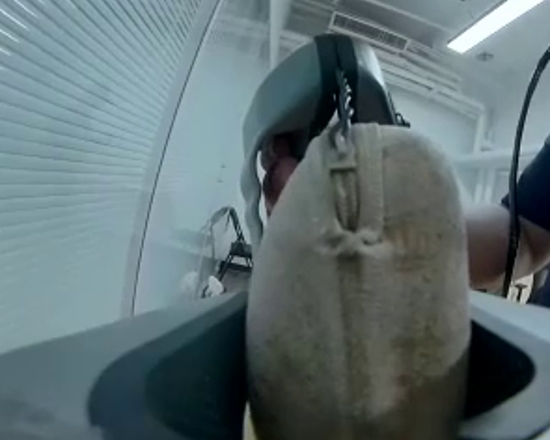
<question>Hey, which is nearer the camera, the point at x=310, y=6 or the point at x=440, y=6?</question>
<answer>The point at x=440, y=6</answer>
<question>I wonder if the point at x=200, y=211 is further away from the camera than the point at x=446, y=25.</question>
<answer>No</answer>
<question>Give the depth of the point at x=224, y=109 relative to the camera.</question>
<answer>1.58 meters</answer>
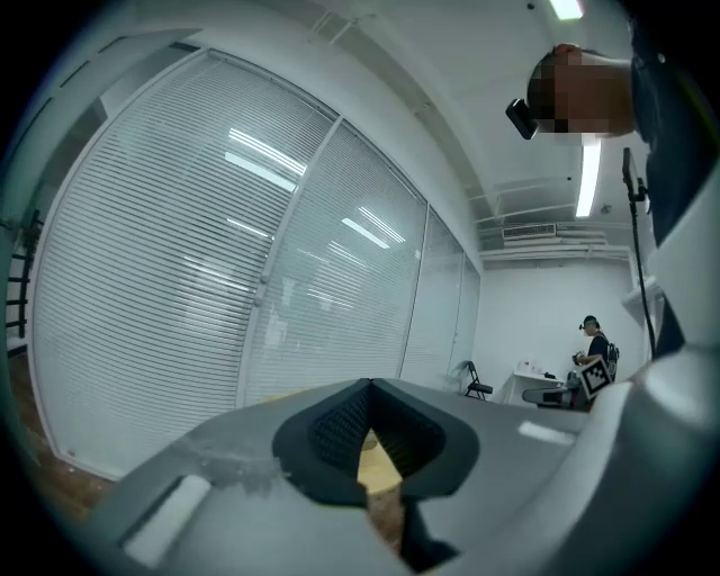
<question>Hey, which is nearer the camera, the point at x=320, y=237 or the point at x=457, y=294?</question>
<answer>The point at x=320, y=237</answer>
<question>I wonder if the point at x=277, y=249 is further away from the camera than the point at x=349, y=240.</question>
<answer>No</answer>
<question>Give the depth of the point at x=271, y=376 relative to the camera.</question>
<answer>0.69 meters</answer>
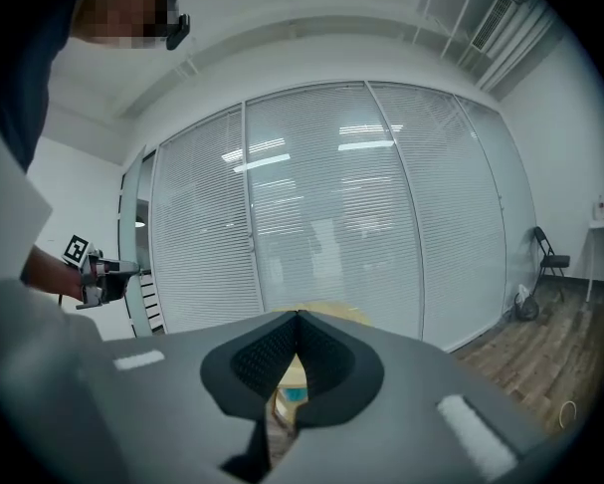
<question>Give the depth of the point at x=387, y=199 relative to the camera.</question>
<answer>0.89 meters</answer>
